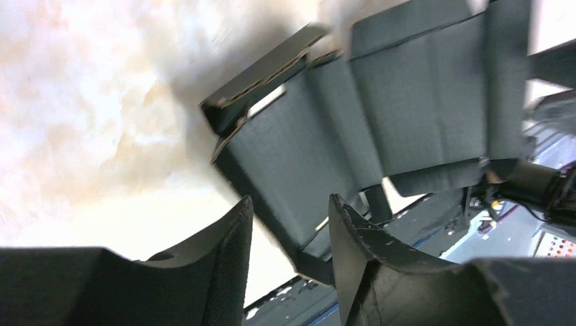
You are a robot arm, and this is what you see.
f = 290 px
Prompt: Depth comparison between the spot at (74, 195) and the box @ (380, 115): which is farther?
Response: The box @ (380, 115) is the more distant one.

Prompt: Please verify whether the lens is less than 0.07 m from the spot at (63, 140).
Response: no

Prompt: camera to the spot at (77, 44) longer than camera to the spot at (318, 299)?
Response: no

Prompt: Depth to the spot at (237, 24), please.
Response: Looks like 0.164 m.

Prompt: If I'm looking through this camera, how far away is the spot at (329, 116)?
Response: Somewhere near 0.216 m.

